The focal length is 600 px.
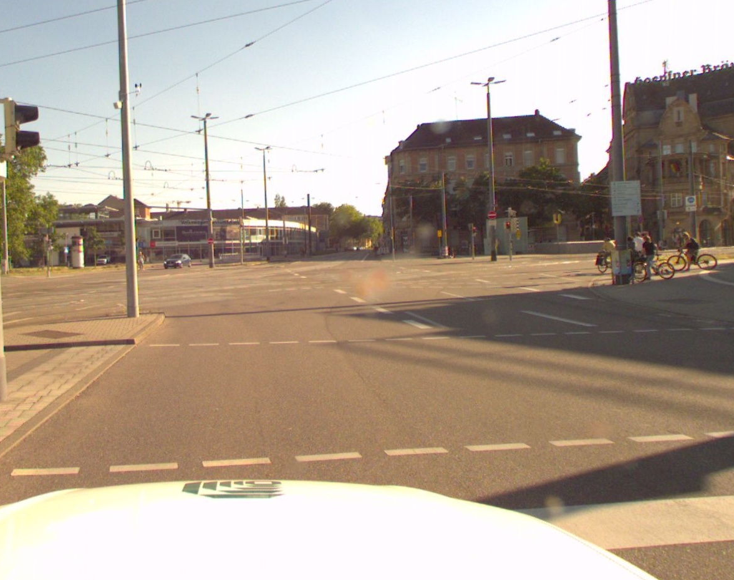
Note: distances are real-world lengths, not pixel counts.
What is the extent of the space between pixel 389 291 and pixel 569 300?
558 centimetres

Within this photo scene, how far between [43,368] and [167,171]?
20200 millimetres

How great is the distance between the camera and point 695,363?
9.37m

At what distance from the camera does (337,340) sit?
10.9m

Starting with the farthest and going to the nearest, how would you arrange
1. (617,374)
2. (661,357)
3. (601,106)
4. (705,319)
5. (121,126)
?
(601,106)
(705,319)
(121,126)
(661,357)
(617,374)

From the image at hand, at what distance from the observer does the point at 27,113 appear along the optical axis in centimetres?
555

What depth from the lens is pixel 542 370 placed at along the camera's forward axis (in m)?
8.57

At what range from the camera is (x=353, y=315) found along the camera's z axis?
14.9 metres

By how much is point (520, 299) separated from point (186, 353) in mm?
12567

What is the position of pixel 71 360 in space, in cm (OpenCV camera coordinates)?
(-429, 103, 814)

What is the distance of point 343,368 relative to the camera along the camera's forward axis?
830 centimetres

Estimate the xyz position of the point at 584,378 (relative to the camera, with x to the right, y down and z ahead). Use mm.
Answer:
(2402, 1004, 7987)

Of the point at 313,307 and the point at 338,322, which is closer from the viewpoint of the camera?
the point at 338,322

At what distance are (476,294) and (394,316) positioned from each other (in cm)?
641

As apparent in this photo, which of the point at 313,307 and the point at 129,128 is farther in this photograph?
the point at 313,307

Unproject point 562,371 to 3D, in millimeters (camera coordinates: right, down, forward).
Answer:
(2322, 983, 8514)

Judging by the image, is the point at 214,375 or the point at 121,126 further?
the point at 121,126

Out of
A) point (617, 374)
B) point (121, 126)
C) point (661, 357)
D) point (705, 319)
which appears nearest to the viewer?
point (617, 374)

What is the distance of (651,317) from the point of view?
1547 cm

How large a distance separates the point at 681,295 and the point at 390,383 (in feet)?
49.5

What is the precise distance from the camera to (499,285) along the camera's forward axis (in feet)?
81.8

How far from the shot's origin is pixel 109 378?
7.10m

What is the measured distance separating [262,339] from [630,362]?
5.53 meters
